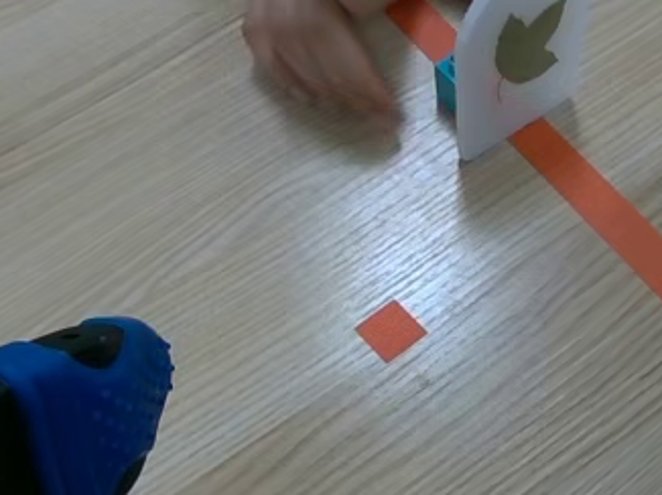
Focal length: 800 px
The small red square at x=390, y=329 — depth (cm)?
30.9 centimetres
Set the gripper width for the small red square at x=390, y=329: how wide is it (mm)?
21 millimetres
